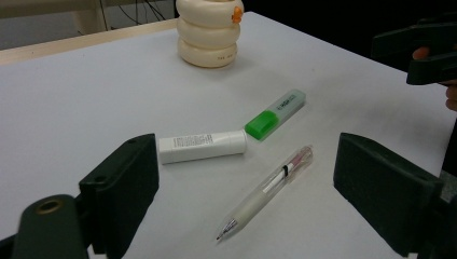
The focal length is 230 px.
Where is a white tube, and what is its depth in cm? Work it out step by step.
Location: (202, 146)
Opposite edges: (201, 134), (204, 157)
Apparent size = sqrt((204 - 201)^2 + (157 - 134)^2) = 23 px
True size ≈ 2.4 cm
Distance = focal length * true size / apparent size = 230 * 2.4 / 23 = 24.0 cm
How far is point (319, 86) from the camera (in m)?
0.387
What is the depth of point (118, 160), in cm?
7.6
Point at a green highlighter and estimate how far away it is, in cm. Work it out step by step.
Location: (275, 113)
Opposite edges: (269, 105), (282, 122)
Apparent size = sqrt((282 - 269)^2 + (122 - 105)^2) = 21 px
True size ≈ 2.8 cm
Distance = focal length * true size / apparent size = 230 * 2.8 / 21 = 30.7 cm
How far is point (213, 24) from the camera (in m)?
0.330
